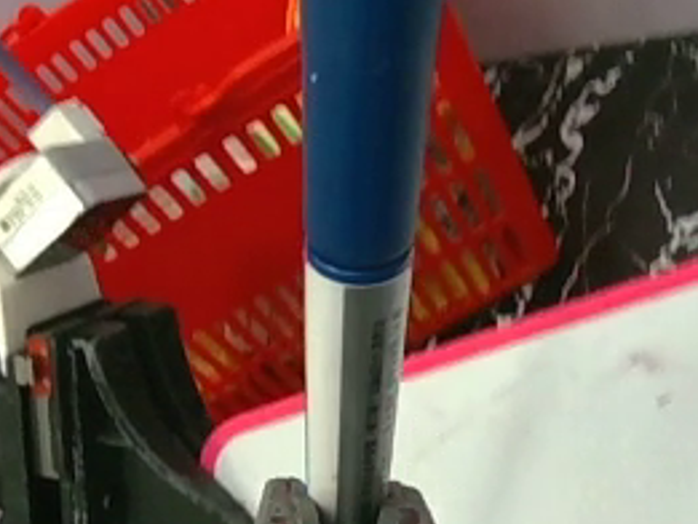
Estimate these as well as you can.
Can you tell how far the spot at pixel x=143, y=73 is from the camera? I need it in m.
0.833 metres

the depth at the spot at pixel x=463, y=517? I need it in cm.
37.0 centimetres

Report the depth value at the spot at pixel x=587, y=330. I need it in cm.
36.3 centimetres

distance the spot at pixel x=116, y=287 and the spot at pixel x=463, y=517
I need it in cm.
30.6 centimetres

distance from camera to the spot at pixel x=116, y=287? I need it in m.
0.608 metres

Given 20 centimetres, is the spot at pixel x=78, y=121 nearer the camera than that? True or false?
False

